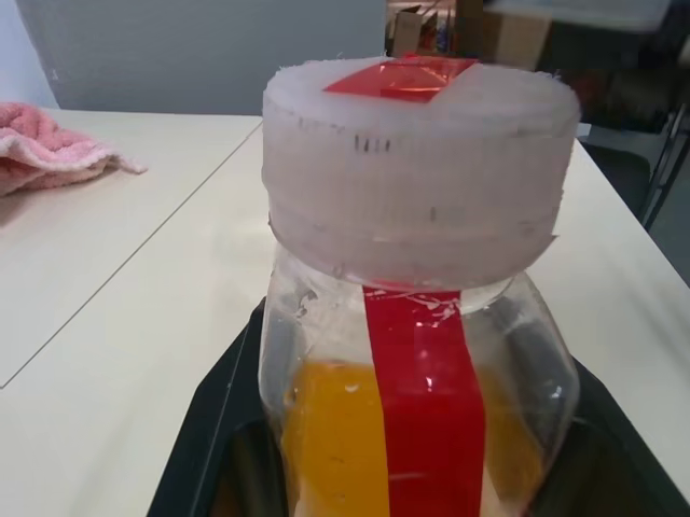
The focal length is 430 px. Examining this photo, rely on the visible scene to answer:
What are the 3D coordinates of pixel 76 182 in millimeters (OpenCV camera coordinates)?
(-309, -87, 483)

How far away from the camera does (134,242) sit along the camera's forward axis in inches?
14.76

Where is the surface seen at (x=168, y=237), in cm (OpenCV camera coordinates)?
(-15.9, -1.9, 38.1)

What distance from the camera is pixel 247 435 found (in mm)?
61

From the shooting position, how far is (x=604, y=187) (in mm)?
446

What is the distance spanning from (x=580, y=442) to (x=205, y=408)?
57mm

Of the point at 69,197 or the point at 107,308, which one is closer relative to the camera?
the point at 107,308

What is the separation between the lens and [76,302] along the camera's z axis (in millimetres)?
312

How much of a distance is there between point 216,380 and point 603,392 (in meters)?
0.062

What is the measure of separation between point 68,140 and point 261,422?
58.2cm

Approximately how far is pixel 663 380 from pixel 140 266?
37.0 cm

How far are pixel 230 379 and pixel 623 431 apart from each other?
0.195ft

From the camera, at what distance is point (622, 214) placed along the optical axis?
1.320ft

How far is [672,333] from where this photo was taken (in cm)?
27.8

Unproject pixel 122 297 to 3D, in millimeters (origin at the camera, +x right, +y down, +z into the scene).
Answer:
(-165, 29, 313)

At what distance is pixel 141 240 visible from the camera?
14.88 inches

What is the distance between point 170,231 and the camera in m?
0.390

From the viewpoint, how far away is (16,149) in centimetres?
44.5

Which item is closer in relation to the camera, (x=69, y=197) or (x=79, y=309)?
(x=79, y=309)
